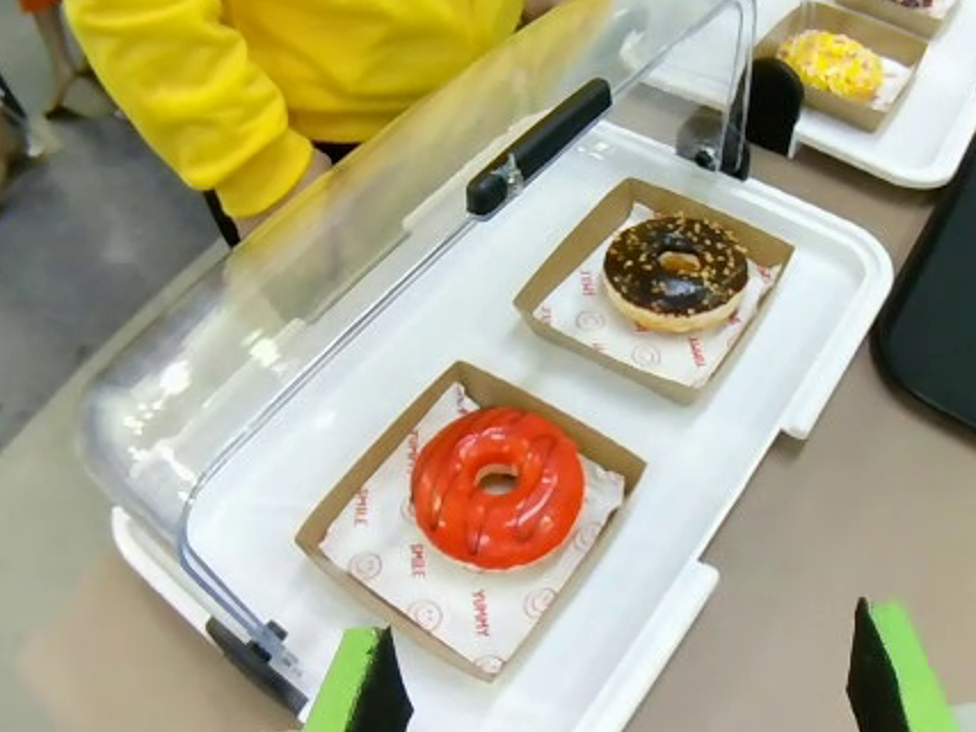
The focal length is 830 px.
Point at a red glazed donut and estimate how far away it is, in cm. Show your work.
Position in the image: (494, 531)
Edge pixels: (416, 461), (577, 515)
Apparent span = sqrt((577 - 416)**2 + (515 - 461)**2) = 170 px
Actual span ~ 8.8 cm
Depth = focal length * actual span / apparent span = 830 * 8.8 / 170 = 43.0 cm
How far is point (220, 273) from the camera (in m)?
0.317
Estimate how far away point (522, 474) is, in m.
0.424
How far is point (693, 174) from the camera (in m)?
0.587
